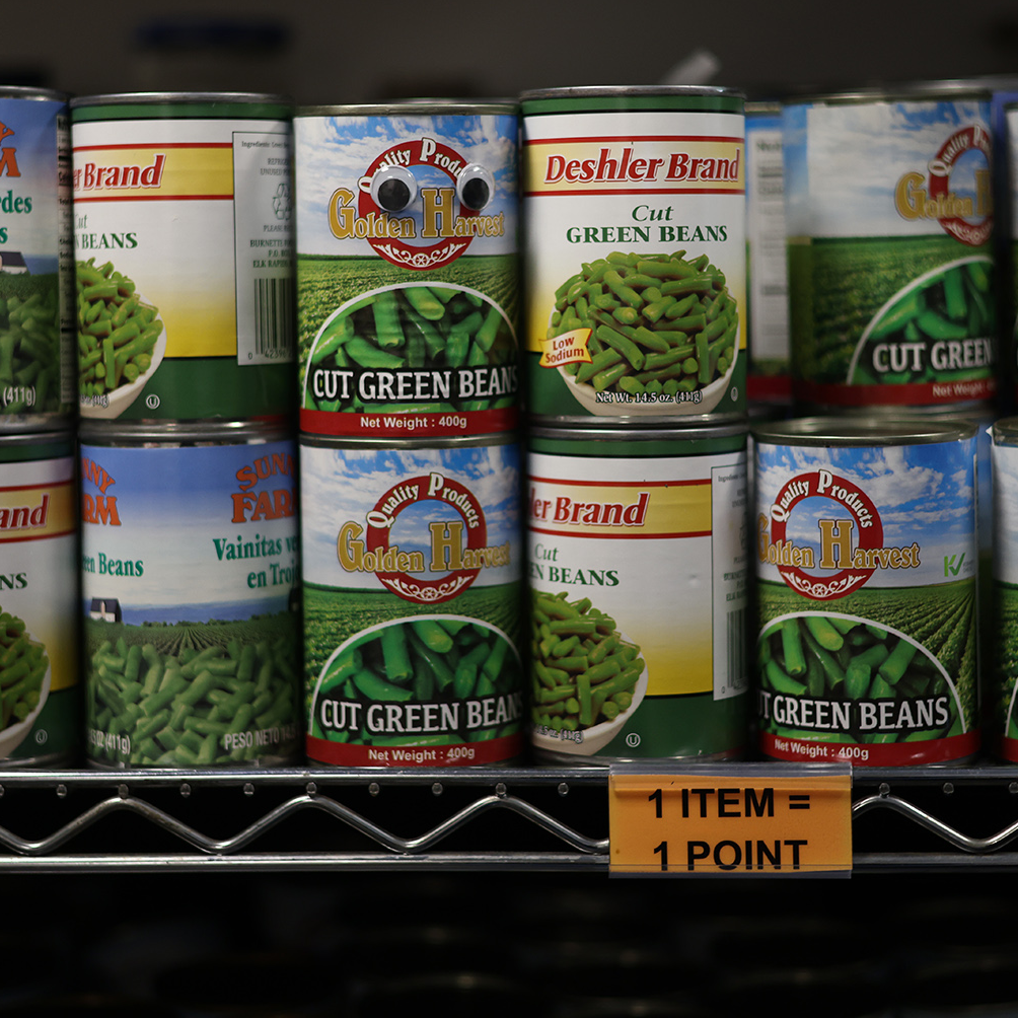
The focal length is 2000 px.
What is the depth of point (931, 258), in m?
0.701
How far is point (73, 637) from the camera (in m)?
0.700
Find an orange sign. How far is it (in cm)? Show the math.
Pixel: (734, 822)
Edge pixels: (612, 824), (852, 822)
Apparent size = √((852 - 612)² + (824 - 822)²) = 240 px
True size ≈ 7.6 cm
Depth = focal length × true size / apparent size = 2000 × 7.6 / 240 = 63.3 cm
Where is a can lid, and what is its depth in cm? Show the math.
Pixel: (412, 107)
Edge pixels: (293, 112), (515, 107)
Apparent size = √((515 - 293)² + (112 - 107)²) = 222 px
True size ≈ 7.3 cm
Depth = focal length × true size / apparent size = 2000 × 7.3 / 222 = 65.8 cm
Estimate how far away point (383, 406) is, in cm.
66.4
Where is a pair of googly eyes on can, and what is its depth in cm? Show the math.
Pixel: (408, 192)
Edge pixels: (369, 190), (495, 188)
Apparent size = √((495 - 369)² + (190 - 188)²) = 126 px
True size ≈ 4.1 cm
Depth = focal length × true size / apparent size = 2000 × 4.1 / 126 = 65.1 cm
